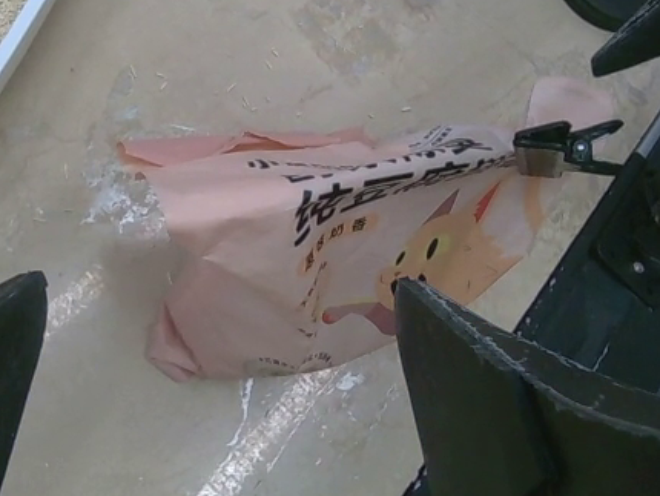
Question: Which side border of the image, left or right, has less space between it and the black clip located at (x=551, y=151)?
Answer: right

Question: If the black clip switched sides relative to the gripper, would it end up on the camera's left?
Answer: yes

